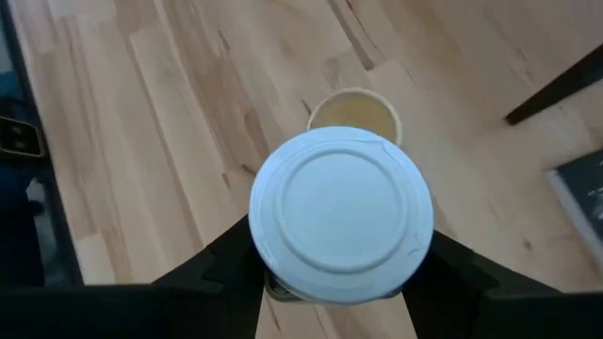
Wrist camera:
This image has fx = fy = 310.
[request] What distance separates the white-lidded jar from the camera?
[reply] Somewhere near 70 millimeters.
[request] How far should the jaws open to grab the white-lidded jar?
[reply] Probably around 44 millimeters.
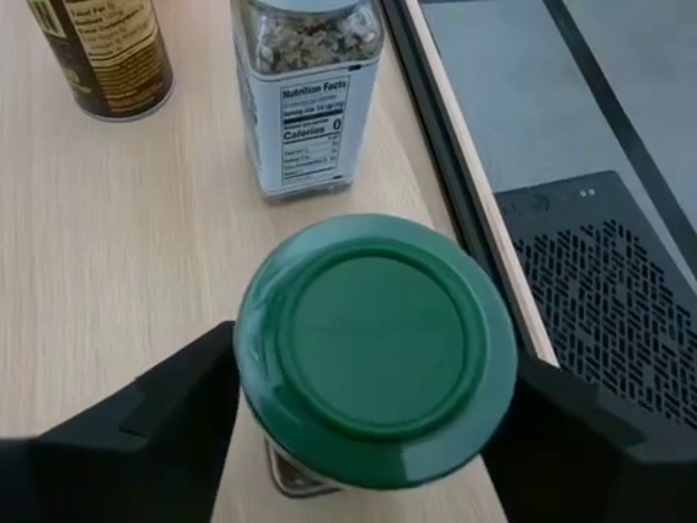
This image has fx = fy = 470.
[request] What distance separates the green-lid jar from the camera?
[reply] Somewhere near 72 millimeters.
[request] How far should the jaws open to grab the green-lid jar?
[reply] Probably around 43 millimeters.
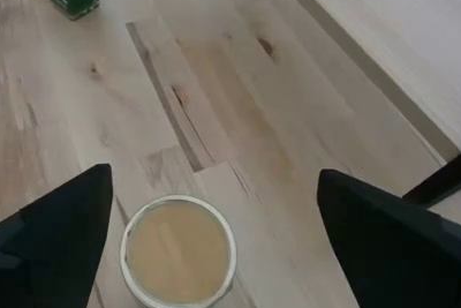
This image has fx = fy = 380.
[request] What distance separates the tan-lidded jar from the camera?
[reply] Somewhere near 187 millimeters.
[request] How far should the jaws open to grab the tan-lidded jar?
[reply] Probably around 58 millimeters.
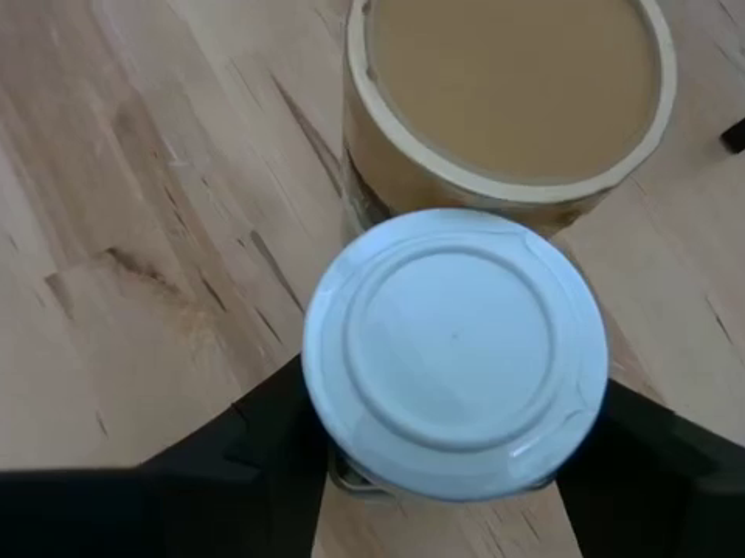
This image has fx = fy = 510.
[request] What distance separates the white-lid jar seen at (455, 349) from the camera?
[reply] Somewhere near 71 millimeters.
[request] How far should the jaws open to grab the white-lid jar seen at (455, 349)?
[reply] Probably around 45 millimeters.
